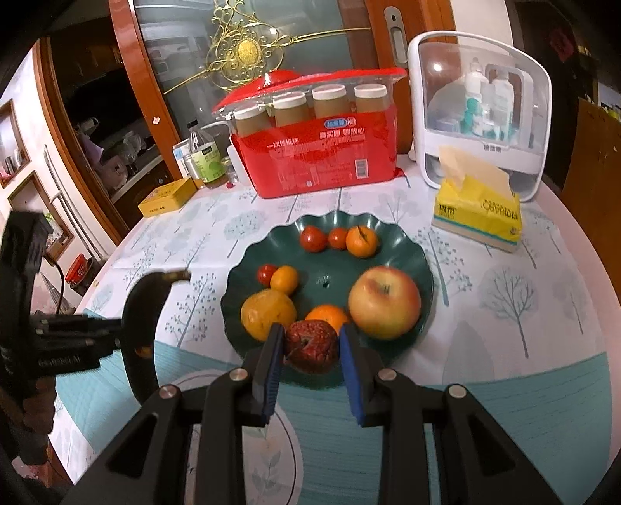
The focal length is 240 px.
Which object has the greater depth, the spot at pixel (177, 222) or the spot at pixel (502, 275)? Reply in plain English.
Given the spot at pixel (177, 222) and the spot at pixel (502, 275), the farther one from the lens is the spot at pixel (177, 222).
Ranking the spot at pixel (464, 252) and the spot at pixel (411, 320) by distance from the camera, which comes out farther? Reply in plain English.
In terms of distance to the camera, between the spot at pixel (464, 252) and the spot at pixel (411, 320) the larger belongs to the spot at pixel (464, 252).
What's the depth to the spot at pixel (311, 448) (meters)? Reply in plain English.
The distance between the lens and the spot at pixel (311, 448) is 0.166 metres.
How far away does the spot at pixel (248, 367) sit from the point where this was shot (meters)? Reply in plain English.
The spot at pixel (248, 367) is at a depth of 0.088 metres.
How far are the spot at pixel (177, 222) and the spot at pixel (124, 149) from each other (meters)? Reply in plain English.
The actual distance between the spot at pixel (177, 222) and the spot at pixel (124, 149) is close to 1.298 metres.
Please compute the straight-line distance between the spot at pixel (411, 320) and the spot at pixel (311, 448). Measure in meters. Reply in plain English.
The spot at pixel (411, 320) and the spot at pixel (311, 448) sit about 0.145 metres from each other.
Between the spot at pixel (464, 252) and the spot at pixel (502, 275), how far is it (meters)? Reply in plain English.
The 3D distance between the spot at pixel (502, 275) and the spot at pixel (464, 252) comes to 0.062 metres.
